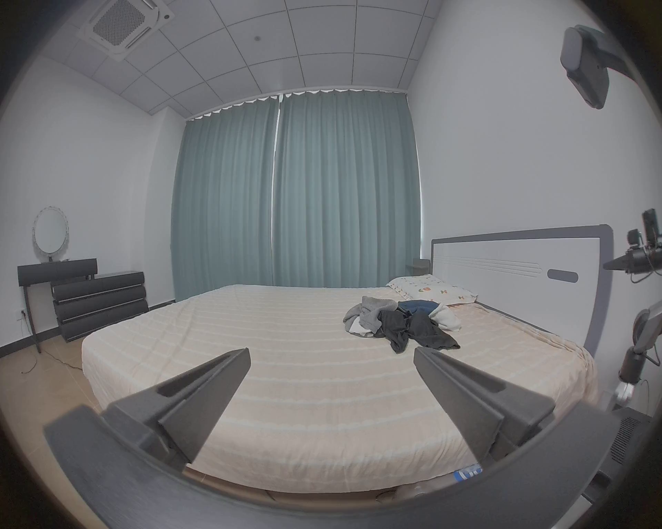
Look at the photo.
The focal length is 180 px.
1. What's the distance from my viewpoint to the point at [314, 283]? Answer in feet.
6.5
2. Need the closer of the point at [182, 267] and the point at [481, 367] to the camera.
point at [481, 367]
3. please estimate depth for the point at [385, 105]
Answer in feet.
5.8
4. How far does the camera sit from the point at [364, 157]? Answer in feet.
6.1
5. So how far away from us is the point at [310, 146] in this picture? Answer in feet.
6.1
6. In the actual world, the point at [364, 157] is how far from the point at [182, 267]? Answer in feet.
9.2
7. How far apart are the point at [314, 283] and the point at [481, 367] in real space, point to point? Answer in feet.
5.7
